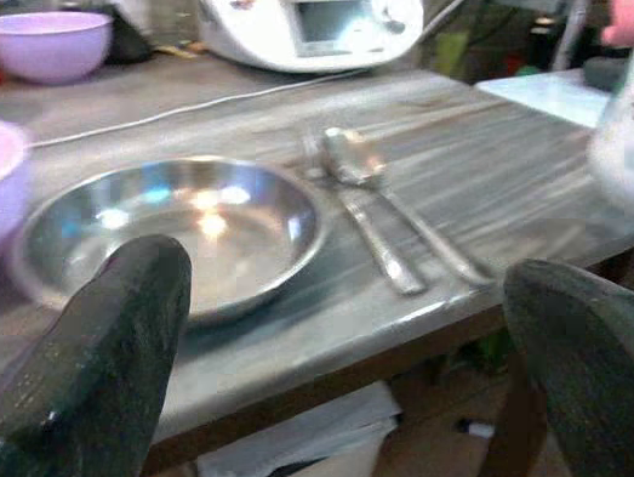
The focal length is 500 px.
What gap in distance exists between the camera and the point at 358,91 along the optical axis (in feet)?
1.916

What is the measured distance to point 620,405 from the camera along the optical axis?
67 mm

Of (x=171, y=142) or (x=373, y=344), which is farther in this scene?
(x=171, y=142)

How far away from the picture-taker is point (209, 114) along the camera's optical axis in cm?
49.9

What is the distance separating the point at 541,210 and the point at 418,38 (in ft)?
1.269

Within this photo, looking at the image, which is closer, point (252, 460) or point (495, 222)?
point (495, 222)

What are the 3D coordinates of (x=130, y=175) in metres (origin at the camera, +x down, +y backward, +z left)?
(-0.040, -0.310, 0.118)

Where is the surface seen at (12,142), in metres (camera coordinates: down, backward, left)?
(-0.056, -0.283, 0.177)

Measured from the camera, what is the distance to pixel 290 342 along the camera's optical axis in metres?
0.237

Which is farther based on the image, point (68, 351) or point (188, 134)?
point (188, 134)

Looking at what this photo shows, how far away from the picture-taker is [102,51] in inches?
23.22

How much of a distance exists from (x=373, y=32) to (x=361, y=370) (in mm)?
499

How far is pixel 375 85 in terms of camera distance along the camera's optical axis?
0.606 m

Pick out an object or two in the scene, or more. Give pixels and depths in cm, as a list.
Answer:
- steel bowl (217, 248): 28.8 cm

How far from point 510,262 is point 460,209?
6.4 cm

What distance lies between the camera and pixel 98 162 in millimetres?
398

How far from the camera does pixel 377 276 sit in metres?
0.279

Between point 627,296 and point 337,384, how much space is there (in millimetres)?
188
